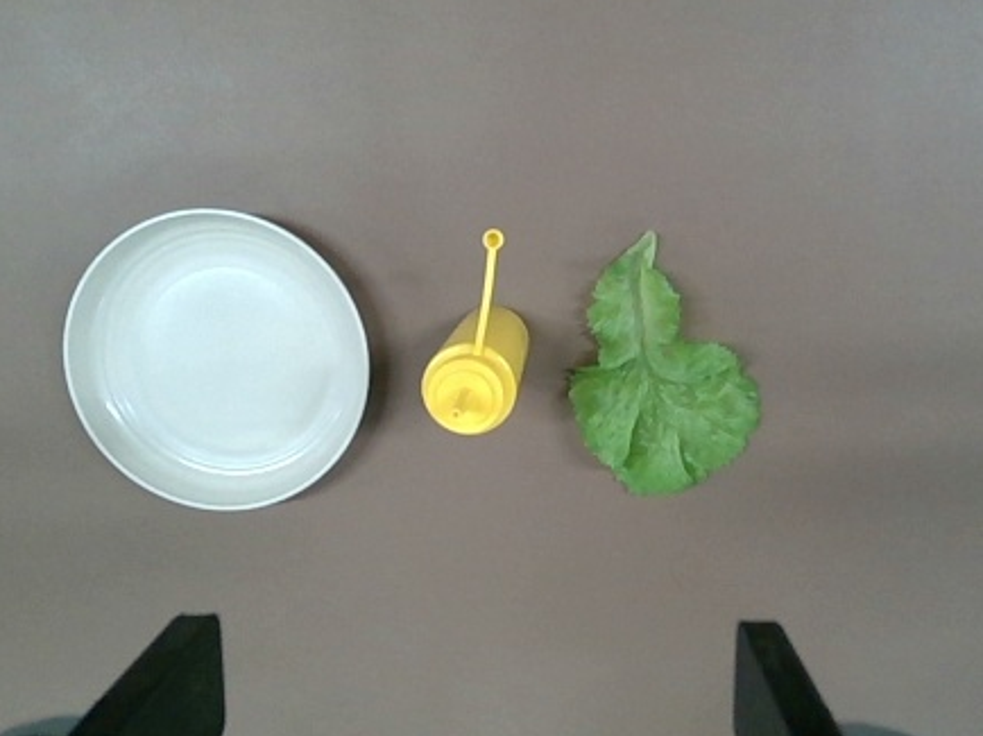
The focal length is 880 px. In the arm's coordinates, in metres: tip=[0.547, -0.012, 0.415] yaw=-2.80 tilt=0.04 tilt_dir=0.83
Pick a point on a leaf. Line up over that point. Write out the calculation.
Leaf: pixel (667, 408)
Where the gripper would land: (542, 328)
Gap right in the image ≈ 0.081 m
Gap up in the image ≈ -0.052 m
Image right, in the arm's axes = (cos(yaw), sin(yaw)) = (cos(-2.80), sin(-2.80)) = (-0.942, -0.335)
Image up, in the arm's axes = (-sin(yaw), cos(yaw)) = (0.335, -0.942)
Move = gap right × image right + gap up × image up = 0.081 × (-0.942, -0.335) + (-0.052) × (0.335, -0.942) = (-0.094, 0.022) m
Target = tip + move = (0.547, -0.012) + (-0.094, 0.022) = (0.453, 0.010) m
Length of the move = √((-0.094)² + 0.022²) = 0.097 m
Lined up before the move (within 0.02 m)? 0.097 ≥ 0.02, so no
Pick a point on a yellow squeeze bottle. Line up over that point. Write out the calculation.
Yellow squeeze bottle: pixel (472, 377)
Where the gripper would land: (542, 328)
Gap right in the image ≈ -0.030 m
Gap up in the image ≈ -0.002 m
Image right, in the arm's axes = (cos(yaw), sin(yaw)) = (cos(-2.80), sin(-2.80)) = (-0.942, -0.335)
Image up, in the arm's axes = (-sin(yaw), cos(yaw)) = (0.335, -0.942)
Move = gap right × image right + gap up × image up = -0.030 × (-0.942, -0.335) + (-0.002) × (0.335, -0.942) = (0.028, 0.012) m
Target = tip + move = (0.547, -0.012) + (0.028, 0.012) = (0.575, 0.000) m
Length of the move = √(0.028² + 0.012²) = 0.030 m
Lined up before the move (within 0.02 m)? 0.030 ≥ 0.02, so no
